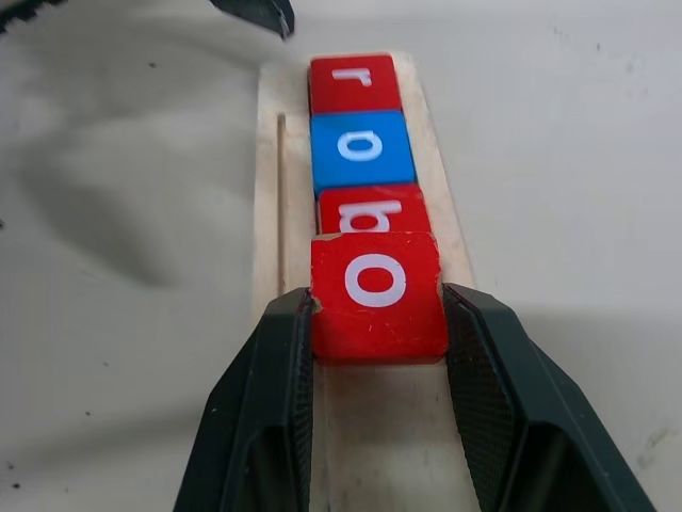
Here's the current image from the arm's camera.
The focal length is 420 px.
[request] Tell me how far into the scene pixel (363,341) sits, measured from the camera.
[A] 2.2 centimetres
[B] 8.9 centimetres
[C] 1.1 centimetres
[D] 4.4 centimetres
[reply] [B]
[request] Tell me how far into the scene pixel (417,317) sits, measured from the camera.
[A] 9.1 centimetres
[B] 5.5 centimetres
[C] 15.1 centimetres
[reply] [A]
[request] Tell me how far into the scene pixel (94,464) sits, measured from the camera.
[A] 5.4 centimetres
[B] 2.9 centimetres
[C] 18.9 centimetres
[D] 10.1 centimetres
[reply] [D]
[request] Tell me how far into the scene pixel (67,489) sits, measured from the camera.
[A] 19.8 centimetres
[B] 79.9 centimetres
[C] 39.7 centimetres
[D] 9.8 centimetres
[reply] [D]
